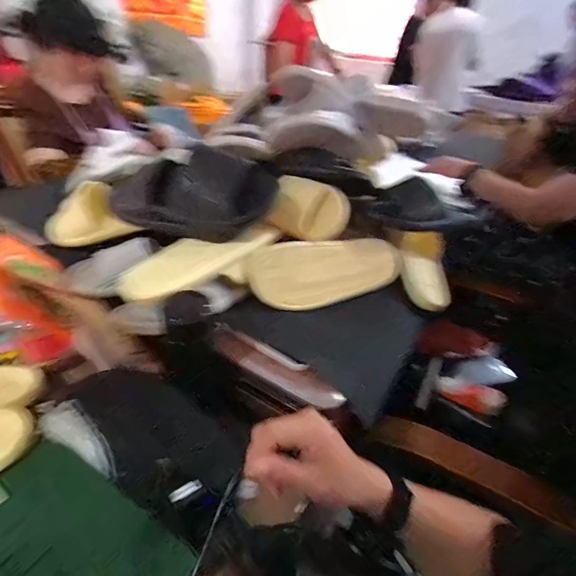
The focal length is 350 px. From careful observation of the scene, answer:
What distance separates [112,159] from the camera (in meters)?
0.849

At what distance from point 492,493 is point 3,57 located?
3.012 metres

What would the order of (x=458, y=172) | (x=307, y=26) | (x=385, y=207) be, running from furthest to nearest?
1. (x=307, y=26)
2. (x=458, y=172)
3. (x=385, y=207)

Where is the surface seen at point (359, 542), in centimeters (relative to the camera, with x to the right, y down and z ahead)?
(7.9, 28.3, 38.7)

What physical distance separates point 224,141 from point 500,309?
692 mm

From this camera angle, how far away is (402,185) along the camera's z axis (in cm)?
59.4

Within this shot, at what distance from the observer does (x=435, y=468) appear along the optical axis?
0.530 m

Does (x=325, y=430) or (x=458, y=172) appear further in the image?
(x=458, y=172)

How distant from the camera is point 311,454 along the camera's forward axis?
0.975ft

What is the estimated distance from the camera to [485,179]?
3.047 ft

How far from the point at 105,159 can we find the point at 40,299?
54.1 centimetres

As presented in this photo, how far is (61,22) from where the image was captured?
1.016 meters

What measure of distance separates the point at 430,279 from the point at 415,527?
0.398 metres

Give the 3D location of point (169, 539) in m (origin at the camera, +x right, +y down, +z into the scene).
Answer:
(-0.126, 0.267, 0.371)

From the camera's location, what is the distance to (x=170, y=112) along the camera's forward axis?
166.6cm

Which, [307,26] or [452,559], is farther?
[307,26]

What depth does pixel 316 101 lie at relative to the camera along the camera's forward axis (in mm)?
624

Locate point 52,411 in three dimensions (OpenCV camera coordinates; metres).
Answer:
(-0.297, 0.156, 0.441)

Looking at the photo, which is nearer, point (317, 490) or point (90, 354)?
point (317, 490)

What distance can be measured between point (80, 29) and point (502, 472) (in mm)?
1467

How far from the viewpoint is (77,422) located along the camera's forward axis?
445 millimetres

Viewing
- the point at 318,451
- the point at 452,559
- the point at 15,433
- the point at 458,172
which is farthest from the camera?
the point at 458,172

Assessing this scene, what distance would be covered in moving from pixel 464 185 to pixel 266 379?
35.37 inches
